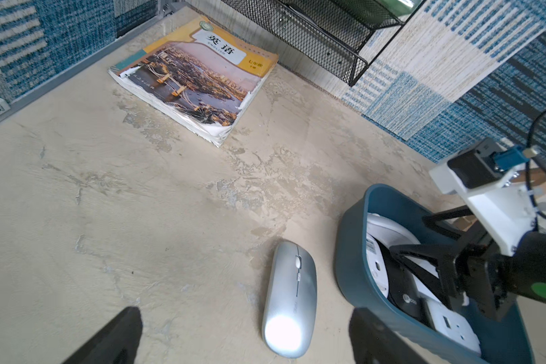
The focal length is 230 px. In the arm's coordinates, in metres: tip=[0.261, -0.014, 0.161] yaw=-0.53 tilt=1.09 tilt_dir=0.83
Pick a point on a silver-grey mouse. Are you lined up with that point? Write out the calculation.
Silver-grey mouse: pixel (291, 300)
Spot straight below the gripper: (190, 334)
Error right in the picture ≈ 0.092 m
Error up in the picture ≈ 0.027 m
Picture right, in the arm's axes = (cos(yaw), sin(yaw)) = (cos(-0.53), sin(-0.53)) = (0.863, -0.506)
Picture up, in the arm's axes = (-sin(yaw), cos(yaw)) = (0.506, 0.863)
Move = error right × picture right + error up × picture up = 0.092 × (0.863, -0.506) + 0.027 × (0.506, 0.863) = (0.093, -0.023) m
New position = tip + move = (0.261, -0.014) + (0.093, -0.023) = (0.354, -0.037) m
Distance to move = √(0.093² + (-0.023)²) = 0.096 m
Lined up (within 0.02 m)? 0.096 ≥ 0.02, so no
